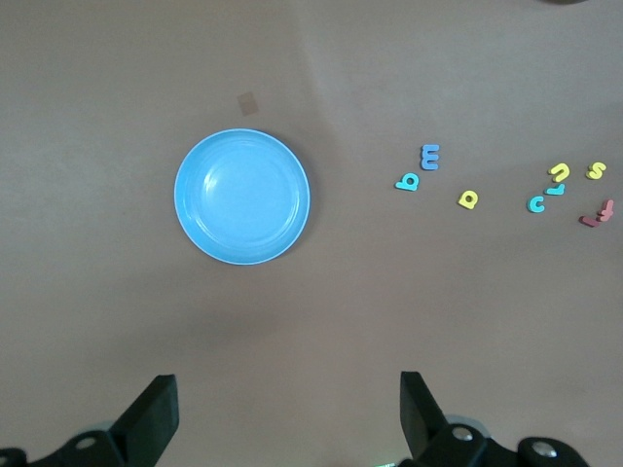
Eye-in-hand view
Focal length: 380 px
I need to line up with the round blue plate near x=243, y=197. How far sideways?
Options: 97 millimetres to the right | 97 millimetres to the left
97 millimetres to the left
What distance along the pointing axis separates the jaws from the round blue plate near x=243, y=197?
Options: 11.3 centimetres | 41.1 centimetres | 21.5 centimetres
41.1 centimetres
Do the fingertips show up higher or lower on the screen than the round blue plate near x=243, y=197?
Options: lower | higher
lower
